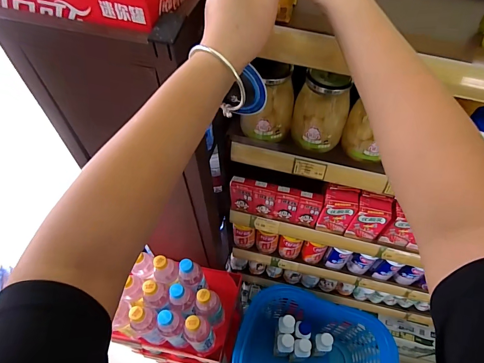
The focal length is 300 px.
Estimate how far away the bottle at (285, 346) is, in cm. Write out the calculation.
Endpoints: (284, 333), (284, 356)
True size ≈ 7.2 cm
Apparent size = 356 − 333 = 23 px
Depth = focal length × true size ÷ apparent size = 300 × 7.2 ÷ 23 = 93.9 cm
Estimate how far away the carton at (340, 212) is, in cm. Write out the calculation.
Endpoints: (345, 187), (331, 233)
True size ≈ 10.6 cm
Apparent size = √((345 − 331)² + (233 − 187)²) = 48 px
Depth = focal length × true size ÷ apparent size = 300 × 10.6 ÷ 48 = 66.2 cm
